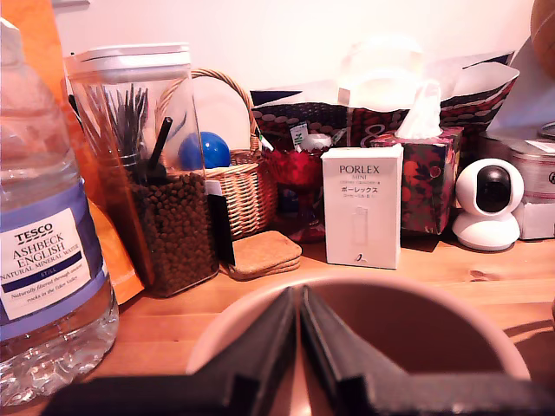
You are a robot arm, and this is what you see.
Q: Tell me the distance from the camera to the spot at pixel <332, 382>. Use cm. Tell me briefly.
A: 7.8 centimeters, roughly.
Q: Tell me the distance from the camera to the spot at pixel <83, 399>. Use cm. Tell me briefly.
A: 5.5 centimeters, roughly.
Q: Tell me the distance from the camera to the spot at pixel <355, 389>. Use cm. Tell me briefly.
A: 6.1 centimeters, roughly.
